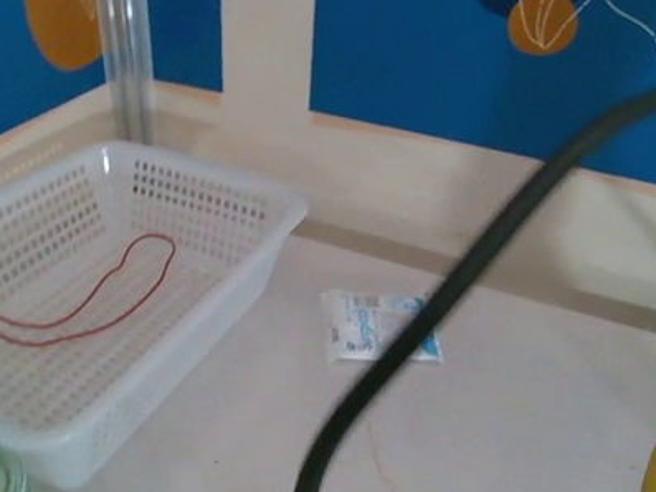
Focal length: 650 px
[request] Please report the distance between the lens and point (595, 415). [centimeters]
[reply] Point (595, 415) sits about 55.1 centimeters away.
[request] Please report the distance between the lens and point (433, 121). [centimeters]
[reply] Point (433, 121) sits about 68.9 centimeters away.
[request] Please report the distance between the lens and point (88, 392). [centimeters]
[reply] Point (88, 392) sits about 52.4 centimeters away.
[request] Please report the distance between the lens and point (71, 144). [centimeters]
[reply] Point (71, 144) sits about 74.4 centimeters away.
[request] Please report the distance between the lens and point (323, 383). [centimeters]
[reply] Point (323, 383) sits about 56.0 centimeters away.
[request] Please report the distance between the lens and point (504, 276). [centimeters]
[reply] Point (504, 276) sits about 75.0 centimeters away.
